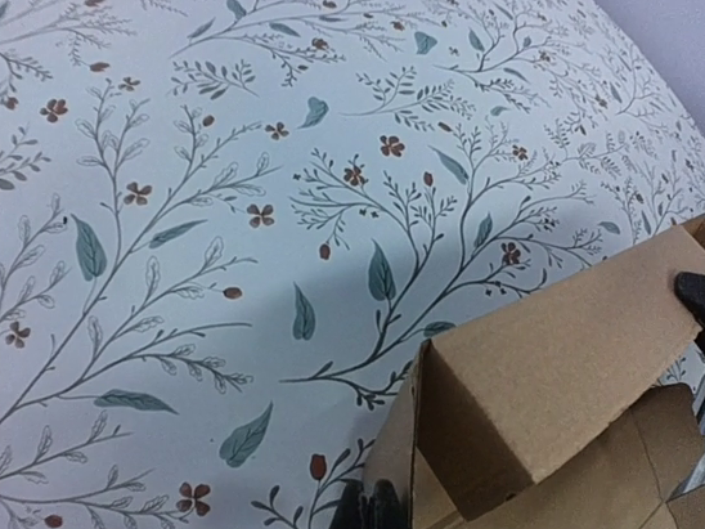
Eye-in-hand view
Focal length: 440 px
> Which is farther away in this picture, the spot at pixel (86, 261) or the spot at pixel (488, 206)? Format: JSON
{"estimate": "spot at pixel (488, 206)"}
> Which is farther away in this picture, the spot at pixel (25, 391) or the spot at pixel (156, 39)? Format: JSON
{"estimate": "spot at pixel (156, 39)"}
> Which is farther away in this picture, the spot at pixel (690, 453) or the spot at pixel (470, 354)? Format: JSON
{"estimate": "spot at pixel (690, 453)"}
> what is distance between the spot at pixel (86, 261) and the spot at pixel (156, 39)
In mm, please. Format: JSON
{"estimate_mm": 152}
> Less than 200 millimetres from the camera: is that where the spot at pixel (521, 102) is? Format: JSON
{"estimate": false}
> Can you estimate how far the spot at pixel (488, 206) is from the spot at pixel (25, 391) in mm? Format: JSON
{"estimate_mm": 266}
